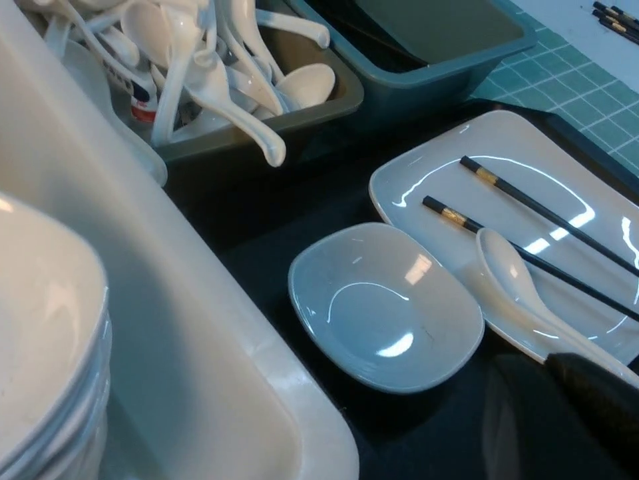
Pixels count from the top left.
(1) Looking at this photo, what's the depth of the spot at (253, 107)? Report lengths in centimeters. Just the number.
Solution: 45.6
(2) which is deeper the spot at (216, 259) or the spot at (363, 299)
Solution: spot at (363, 299)
(3) I'd like to know which is nearer the camera: the spot at (349, 323) or the spot at (281, 437).
Solution: spot at (281, 437)
(4) Which object has the greater depth, the spot at (555, 285) or the spot at (303, 377)?
Solution: spot at (555, 285)
(5) Tell me the distance between the spot at (349, 323) and the spot at (303, 377). Report lengths in centimeters. Just the number.
Solution: 19.7
